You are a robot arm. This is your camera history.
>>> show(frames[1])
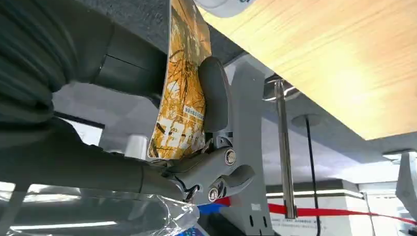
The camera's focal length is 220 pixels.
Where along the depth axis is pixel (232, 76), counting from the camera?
About 1.50 m
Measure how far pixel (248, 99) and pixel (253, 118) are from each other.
About 0.13 m
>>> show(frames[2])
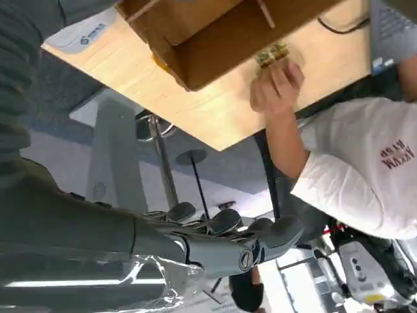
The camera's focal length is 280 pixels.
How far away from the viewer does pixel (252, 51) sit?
About 0.25 m
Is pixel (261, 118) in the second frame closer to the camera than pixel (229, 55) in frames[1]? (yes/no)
Yes
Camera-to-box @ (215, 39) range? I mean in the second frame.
About 0.27 m
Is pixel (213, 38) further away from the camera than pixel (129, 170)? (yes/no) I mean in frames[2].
No
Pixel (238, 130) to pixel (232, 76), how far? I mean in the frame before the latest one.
About 0.44 m
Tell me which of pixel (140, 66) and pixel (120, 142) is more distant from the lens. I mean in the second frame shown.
Pixel (120, 142)
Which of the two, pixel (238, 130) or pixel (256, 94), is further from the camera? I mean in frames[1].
Pixel (256, 94)
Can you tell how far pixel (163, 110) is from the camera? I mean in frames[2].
About 0.54 m
